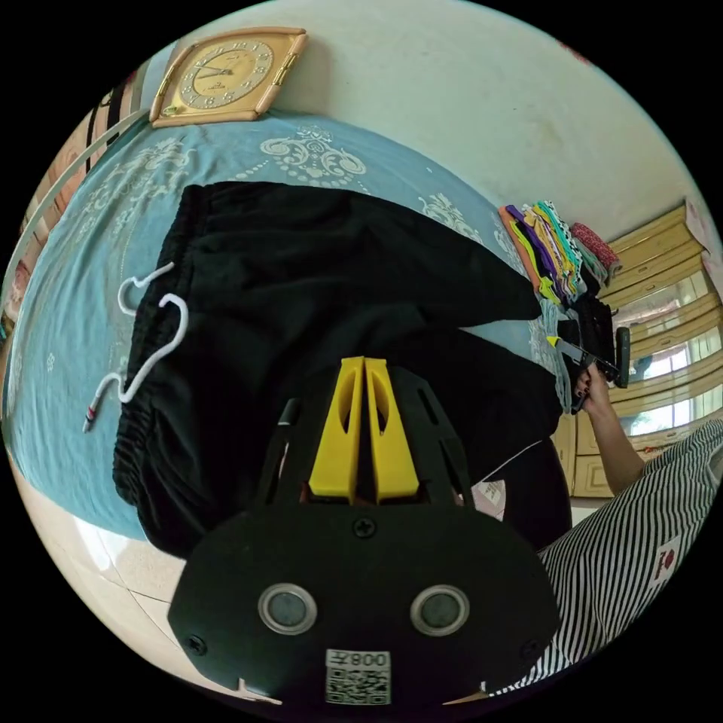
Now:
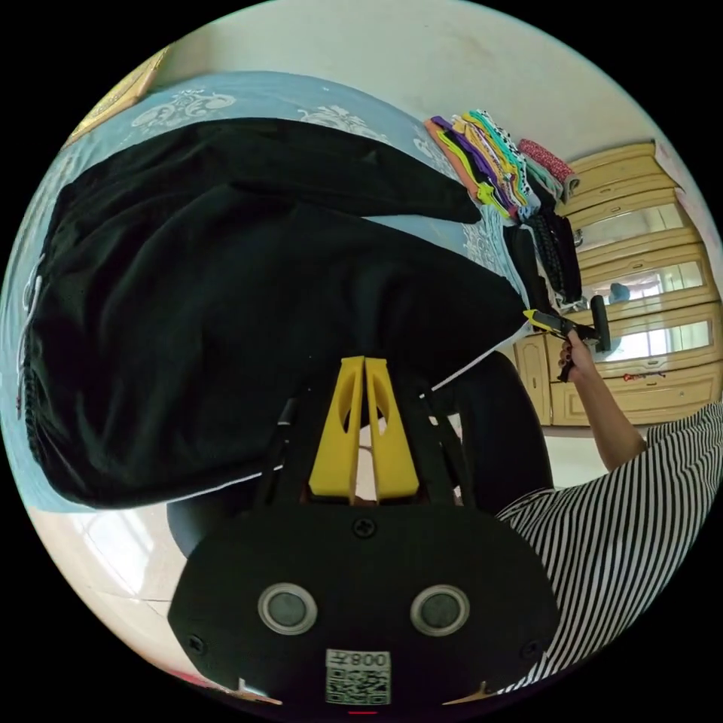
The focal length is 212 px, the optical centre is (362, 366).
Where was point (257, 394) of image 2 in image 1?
hidden
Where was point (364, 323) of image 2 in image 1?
[474, 418]
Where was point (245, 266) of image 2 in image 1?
[414, 369]
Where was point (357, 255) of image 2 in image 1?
[473, 364]
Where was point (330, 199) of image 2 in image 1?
[456, 310]
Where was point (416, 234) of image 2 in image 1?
[502, 338]
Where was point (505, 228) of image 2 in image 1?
[560, 322]
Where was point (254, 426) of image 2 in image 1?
hidden
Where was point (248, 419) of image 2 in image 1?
hidden
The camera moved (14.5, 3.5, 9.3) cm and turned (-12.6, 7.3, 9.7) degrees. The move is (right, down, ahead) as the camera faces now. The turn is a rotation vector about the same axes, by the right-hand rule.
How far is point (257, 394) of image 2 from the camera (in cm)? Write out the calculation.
In image 1: hidden, so can't triangulate
Depth: about 18.1 cm
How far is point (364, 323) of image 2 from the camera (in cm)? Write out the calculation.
In image 1: (474, 418)
Lens distortion: too large to triangulate
Depth: about 25.0 cm
